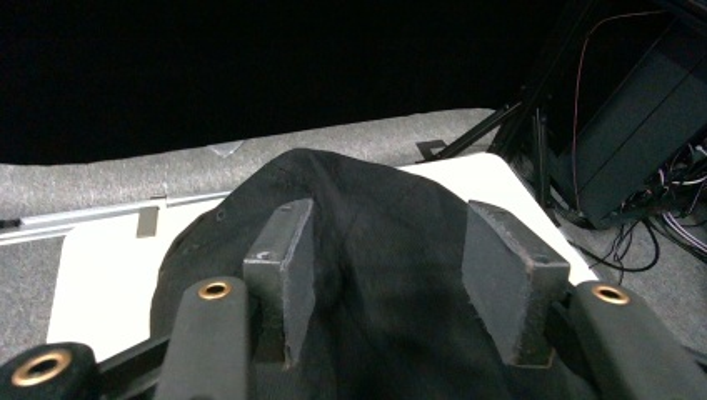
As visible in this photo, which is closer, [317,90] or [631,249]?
[317,90]

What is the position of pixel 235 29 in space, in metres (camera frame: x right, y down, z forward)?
(-0.299, -0.437, 0.922)

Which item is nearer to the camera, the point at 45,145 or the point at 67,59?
the point at 67,59

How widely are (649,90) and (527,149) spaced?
0.459 metres

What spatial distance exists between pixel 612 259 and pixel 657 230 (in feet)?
0.974

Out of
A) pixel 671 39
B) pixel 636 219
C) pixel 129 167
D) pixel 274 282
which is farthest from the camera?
pixel 636 219

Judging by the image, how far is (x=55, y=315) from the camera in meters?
0.360

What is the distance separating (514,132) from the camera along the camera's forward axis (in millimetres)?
1373

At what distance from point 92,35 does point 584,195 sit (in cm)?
155.4

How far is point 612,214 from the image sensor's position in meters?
1.270

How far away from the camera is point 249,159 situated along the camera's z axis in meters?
1.227

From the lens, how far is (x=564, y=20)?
110.2 cm

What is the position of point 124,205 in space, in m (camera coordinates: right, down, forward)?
(-0.726, 0.019, 1.143)

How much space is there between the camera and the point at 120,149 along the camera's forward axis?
109.8 centimetres

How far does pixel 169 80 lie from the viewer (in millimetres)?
976

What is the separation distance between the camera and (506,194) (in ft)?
1.733

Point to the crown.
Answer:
(376,250)

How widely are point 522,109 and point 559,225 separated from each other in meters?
0.458
